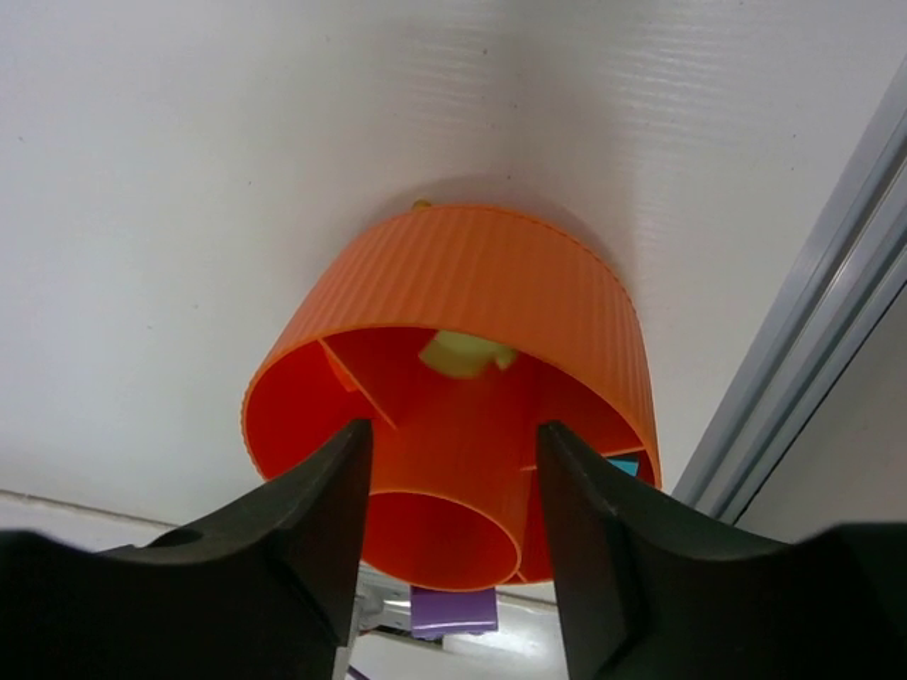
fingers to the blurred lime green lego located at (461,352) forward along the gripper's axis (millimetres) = 49
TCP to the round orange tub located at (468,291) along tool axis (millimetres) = 36
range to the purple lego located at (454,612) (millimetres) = 203
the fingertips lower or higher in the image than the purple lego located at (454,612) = higher
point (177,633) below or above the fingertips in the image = below
